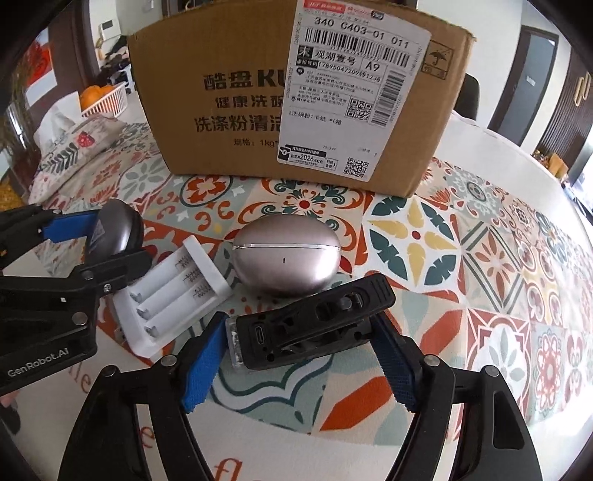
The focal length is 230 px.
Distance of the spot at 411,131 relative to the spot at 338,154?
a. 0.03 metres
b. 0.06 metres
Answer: b.
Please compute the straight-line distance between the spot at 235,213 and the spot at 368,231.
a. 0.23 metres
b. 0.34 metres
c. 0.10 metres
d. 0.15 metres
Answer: c.
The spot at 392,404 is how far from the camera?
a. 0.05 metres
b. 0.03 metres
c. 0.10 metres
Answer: c.
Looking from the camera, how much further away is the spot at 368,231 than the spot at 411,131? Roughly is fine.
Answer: 0.04 metres
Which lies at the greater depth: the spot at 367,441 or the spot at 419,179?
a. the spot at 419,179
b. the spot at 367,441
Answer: a.
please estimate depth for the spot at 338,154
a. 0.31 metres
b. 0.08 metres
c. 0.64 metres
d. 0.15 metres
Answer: d.
